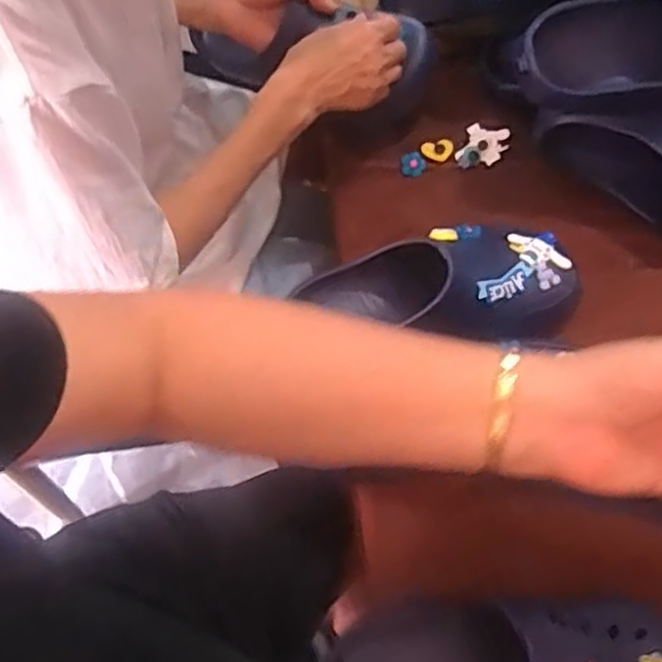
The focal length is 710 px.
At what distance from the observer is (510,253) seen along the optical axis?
0.621 m

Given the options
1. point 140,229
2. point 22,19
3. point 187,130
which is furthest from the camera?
point 187,130

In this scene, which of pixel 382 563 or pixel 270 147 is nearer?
pixel 382 563

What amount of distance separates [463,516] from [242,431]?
25.8cm

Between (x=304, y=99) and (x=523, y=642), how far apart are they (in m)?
0.454

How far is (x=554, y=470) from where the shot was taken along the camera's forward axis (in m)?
0.318

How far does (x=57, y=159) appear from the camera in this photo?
45.7 centimetres

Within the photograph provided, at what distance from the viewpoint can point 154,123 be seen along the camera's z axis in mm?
629

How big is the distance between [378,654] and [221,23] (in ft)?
1.868

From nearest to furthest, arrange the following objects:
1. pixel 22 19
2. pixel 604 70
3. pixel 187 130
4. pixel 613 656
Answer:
pixel 22 19 < pixel 613 656 < pixel 604 70 < pixel 187 130

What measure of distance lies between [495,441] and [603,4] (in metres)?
0.443

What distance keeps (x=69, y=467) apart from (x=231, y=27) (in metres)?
0.832

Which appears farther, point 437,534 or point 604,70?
point 604,70

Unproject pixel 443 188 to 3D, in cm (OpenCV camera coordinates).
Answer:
(11.6, -14.5, 71.9)

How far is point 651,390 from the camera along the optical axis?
298 millimetres

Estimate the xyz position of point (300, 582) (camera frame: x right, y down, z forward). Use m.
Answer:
(-0.030, 0.251, 0.707)

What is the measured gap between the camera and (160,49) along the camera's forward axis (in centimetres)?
60.7

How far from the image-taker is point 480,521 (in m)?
0.541

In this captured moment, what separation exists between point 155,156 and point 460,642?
472 mm

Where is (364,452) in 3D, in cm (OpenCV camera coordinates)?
(1.7, 6.0, 34.9)

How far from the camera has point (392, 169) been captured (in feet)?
2.398

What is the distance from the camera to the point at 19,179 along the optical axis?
476mm

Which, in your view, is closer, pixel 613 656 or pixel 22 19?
pixel 22 19
